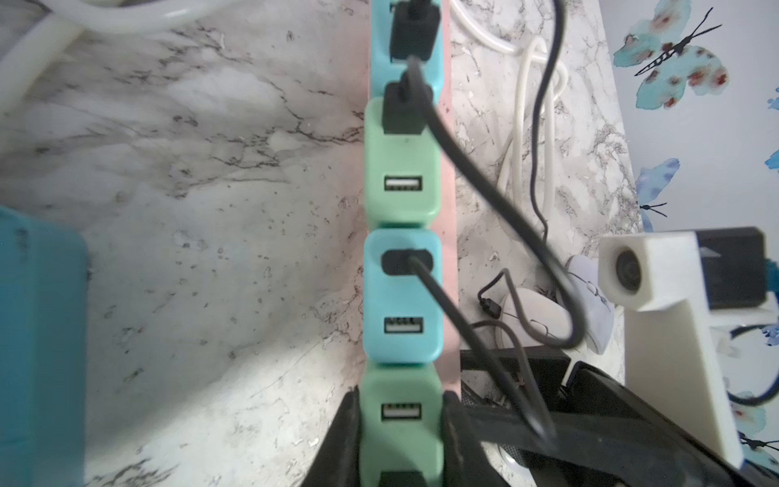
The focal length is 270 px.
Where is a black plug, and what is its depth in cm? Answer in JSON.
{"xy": [407, 34], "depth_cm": 8.4}
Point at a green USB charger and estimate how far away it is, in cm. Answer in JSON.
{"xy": [401, 445], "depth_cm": 6.8}
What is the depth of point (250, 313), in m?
0.123
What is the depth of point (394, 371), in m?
0.079
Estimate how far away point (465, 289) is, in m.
0.197
